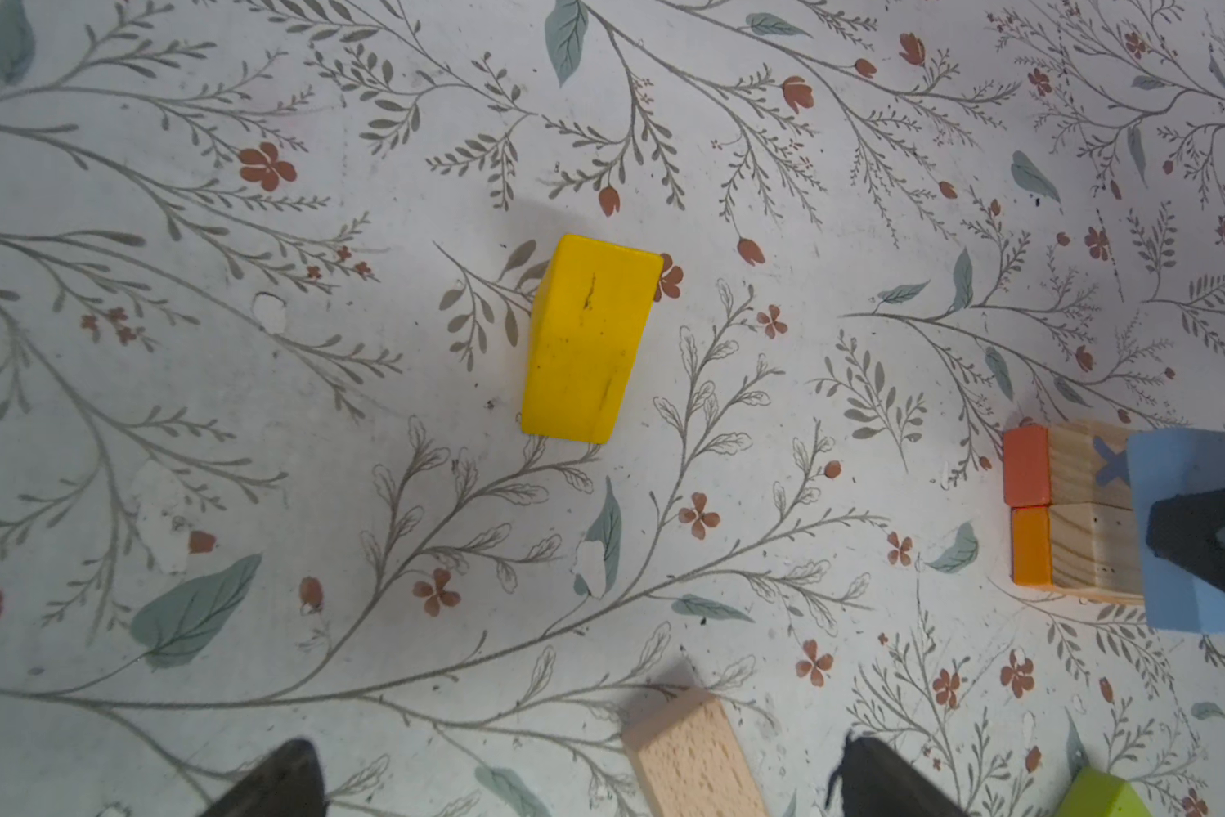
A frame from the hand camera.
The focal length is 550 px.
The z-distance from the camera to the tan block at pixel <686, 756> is 15.7 centimetres.
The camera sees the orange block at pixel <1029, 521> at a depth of 21.7 centimetres.
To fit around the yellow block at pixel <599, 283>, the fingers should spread 3.1 centimetres.
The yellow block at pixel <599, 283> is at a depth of 15.0 centimetres.
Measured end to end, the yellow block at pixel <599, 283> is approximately 5.7 centimetres.
